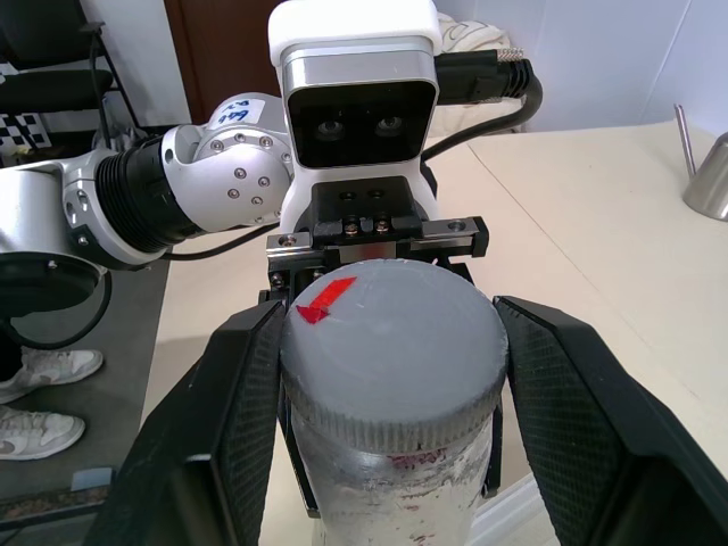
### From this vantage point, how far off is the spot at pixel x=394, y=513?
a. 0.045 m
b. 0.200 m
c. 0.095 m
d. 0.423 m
c. 0.095 m

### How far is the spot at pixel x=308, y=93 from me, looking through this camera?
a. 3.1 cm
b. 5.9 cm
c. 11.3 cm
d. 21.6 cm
c. 11.3 cm

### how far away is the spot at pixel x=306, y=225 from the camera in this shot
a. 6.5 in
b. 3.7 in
a. 6.5 in

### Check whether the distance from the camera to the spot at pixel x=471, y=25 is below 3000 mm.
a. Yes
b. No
a. Yes

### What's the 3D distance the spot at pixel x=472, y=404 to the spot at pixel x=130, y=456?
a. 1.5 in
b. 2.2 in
b. 2.2 in

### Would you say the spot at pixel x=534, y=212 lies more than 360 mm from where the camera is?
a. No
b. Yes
b. Yes

